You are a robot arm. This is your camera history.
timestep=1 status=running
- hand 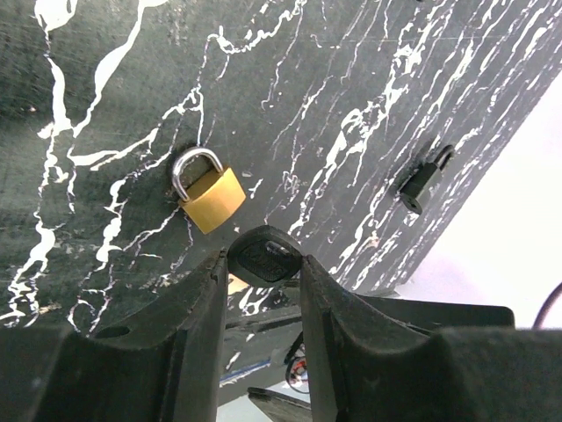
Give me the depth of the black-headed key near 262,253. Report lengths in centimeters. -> 13.9 cm.
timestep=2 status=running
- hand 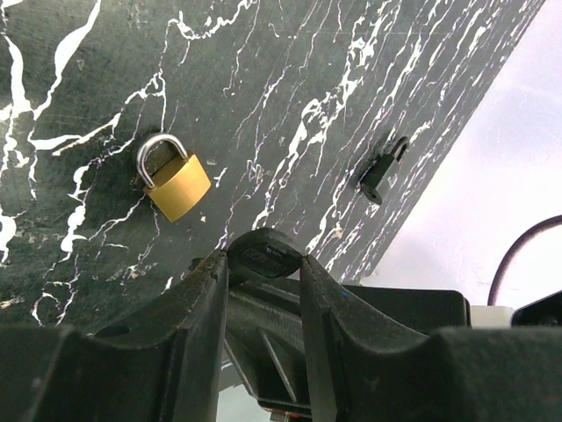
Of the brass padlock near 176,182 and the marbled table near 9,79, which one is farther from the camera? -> The brass padlock.
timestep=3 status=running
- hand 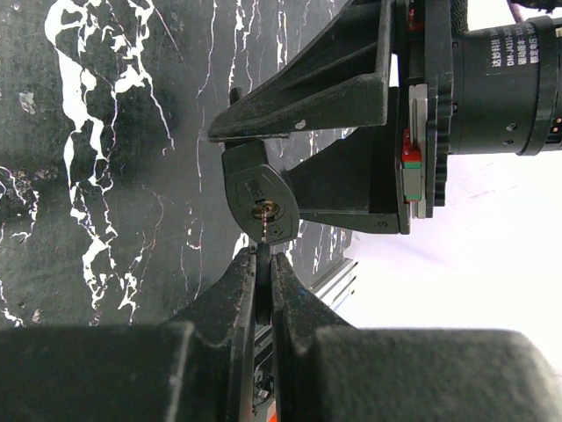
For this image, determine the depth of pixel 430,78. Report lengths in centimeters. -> 14.6 cm.
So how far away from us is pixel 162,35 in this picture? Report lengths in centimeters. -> 19.8 cm.
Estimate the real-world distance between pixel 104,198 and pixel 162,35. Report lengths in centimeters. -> 9.1 cm.
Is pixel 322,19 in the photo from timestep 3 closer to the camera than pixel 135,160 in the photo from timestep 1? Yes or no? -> No.
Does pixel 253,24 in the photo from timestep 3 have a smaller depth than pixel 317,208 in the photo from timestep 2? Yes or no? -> Yes.
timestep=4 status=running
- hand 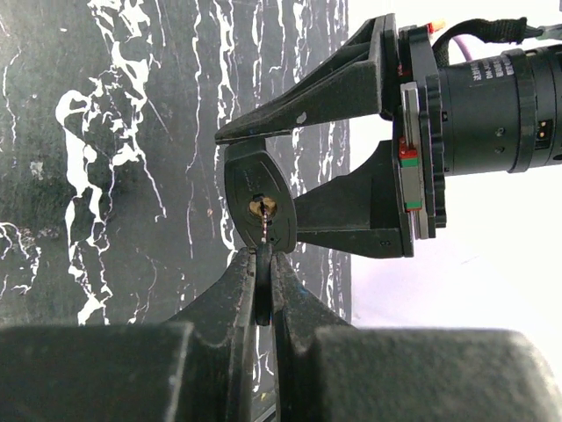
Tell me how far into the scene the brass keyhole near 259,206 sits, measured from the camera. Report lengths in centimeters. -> 17.2 cm.
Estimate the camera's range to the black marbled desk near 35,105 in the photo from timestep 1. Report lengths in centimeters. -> 14.3 cm.
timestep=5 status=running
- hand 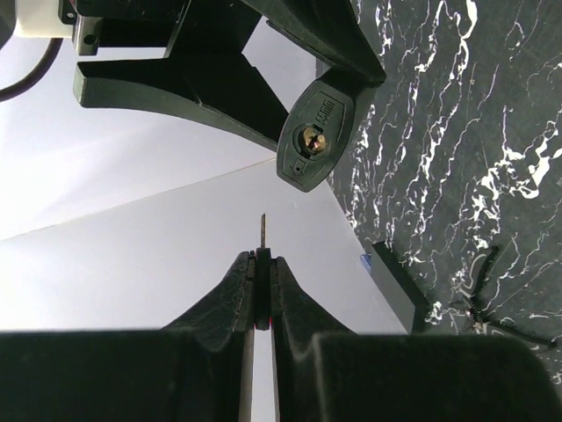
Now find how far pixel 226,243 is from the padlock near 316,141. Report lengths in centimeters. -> 77.5 cm.
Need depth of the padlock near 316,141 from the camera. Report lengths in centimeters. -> 17.0 cm.
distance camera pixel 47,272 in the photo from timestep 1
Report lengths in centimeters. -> 18.8 cm.
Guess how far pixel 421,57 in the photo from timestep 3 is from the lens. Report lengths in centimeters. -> 16.5 cm.
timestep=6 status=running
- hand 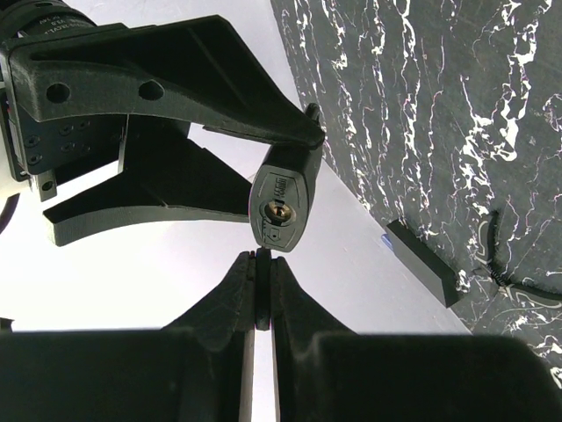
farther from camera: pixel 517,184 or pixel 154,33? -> Pixel 517,184.
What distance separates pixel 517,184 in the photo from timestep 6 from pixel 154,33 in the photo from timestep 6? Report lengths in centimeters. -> 35.0 cm.
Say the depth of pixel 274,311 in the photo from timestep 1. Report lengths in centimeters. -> 41.4 cm.
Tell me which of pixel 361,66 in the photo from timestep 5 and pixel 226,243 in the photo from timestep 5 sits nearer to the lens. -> Pixel 361,66 in the photo from timestep 5.
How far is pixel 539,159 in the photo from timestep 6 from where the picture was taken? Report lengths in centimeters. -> 32.2 cm.
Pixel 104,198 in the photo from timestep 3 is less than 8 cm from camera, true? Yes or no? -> No.
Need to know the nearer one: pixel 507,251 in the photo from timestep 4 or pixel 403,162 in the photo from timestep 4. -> Pixel 403,162 in the photo from timestep 4.
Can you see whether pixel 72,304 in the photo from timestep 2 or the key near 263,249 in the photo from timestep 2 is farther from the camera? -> Pixel 72,304 in the photo from timestep 2.
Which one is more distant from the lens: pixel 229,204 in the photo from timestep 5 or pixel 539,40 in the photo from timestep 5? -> Pixel 229,204 in the photo from timestep 5.
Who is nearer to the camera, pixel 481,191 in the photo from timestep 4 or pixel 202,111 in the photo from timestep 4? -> Pixel 202,111 in the photo from timestep 4.
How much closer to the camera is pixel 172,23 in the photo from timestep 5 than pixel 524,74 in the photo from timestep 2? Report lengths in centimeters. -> 54.0 cm.
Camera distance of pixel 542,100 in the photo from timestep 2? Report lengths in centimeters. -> 71.0 cm.
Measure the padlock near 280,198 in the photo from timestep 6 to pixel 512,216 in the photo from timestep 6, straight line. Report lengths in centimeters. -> 33.0 cm.
